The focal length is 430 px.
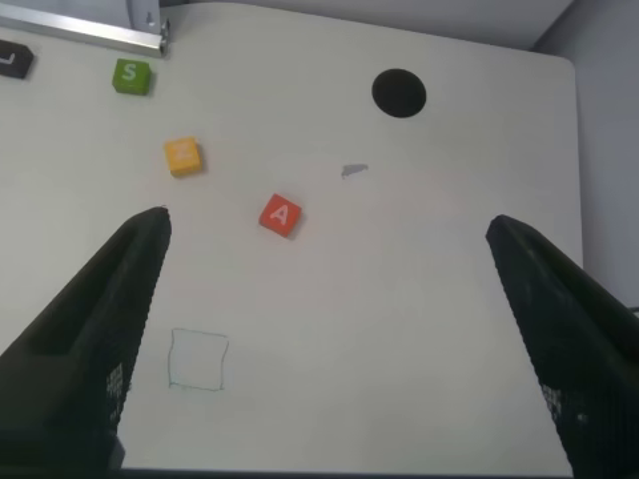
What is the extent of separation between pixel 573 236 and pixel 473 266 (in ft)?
0.377

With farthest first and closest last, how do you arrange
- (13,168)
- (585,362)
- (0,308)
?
(13,168) > (0,308) > (585,362)

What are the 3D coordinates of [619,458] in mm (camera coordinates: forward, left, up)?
(79, -54, -39)

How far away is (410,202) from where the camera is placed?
0.439 m

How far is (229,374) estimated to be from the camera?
1.228 ft

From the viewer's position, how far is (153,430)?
13.94 inches

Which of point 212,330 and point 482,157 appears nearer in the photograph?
point 212,330

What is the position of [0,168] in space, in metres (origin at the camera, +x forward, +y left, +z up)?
(0.390, 0.302, 0.068)

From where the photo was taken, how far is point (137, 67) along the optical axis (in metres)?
0.416

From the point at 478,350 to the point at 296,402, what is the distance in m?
0.177

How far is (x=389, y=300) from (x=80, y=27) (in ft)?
1.335

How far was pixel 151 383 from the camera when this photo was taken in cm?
36.3

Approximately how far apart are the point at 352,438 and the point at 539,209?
0.971ft

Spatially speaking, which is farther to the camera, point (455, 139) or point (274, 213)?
point (455, 139)

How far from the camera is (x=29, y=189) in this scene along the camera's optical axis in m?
0.389

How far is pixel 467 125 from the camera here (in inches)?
18.53

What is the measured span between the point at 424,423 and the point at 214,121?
0.348 m

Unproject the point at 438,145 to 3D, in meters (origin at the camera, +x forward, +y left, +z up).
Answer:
(0.460, -0.124, 0.098)

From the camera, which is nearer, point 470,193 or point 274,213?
point 274,213

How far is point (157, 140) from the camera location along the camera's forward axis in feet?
1.372

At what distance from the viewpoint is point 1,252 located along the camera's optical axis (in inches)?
14.63

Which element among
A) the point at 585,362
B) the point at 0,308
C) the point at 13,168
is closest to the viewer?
the point at 585,362

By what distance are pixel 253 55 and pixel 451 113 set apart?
8.68 inches
